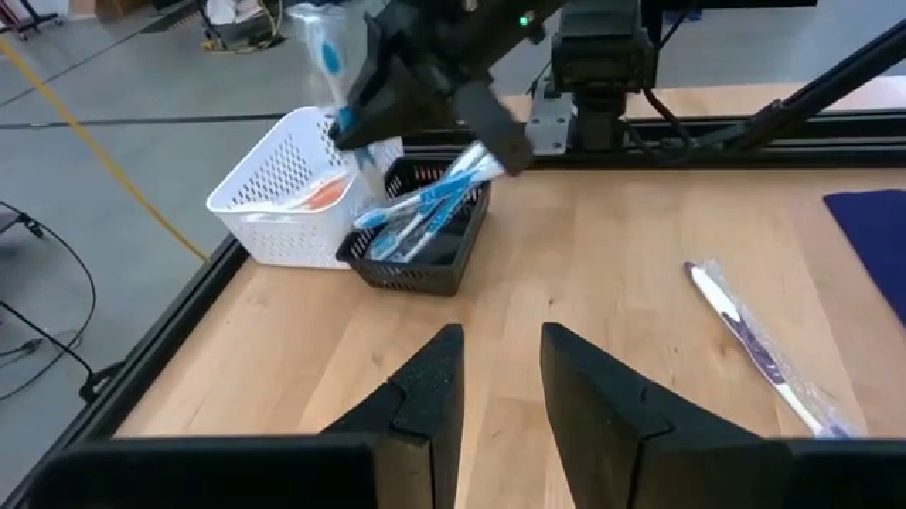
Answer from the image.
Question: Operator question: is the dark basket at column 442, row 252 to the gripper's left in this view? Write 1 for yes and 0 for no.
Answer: 1

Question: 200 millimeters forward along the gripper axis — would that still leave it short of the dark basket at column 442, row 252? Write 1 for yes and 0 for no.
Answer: 1

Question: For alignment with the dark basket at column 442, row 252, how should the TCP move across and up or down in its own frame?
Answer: left by 25 millimeters / down by 92 millimeters

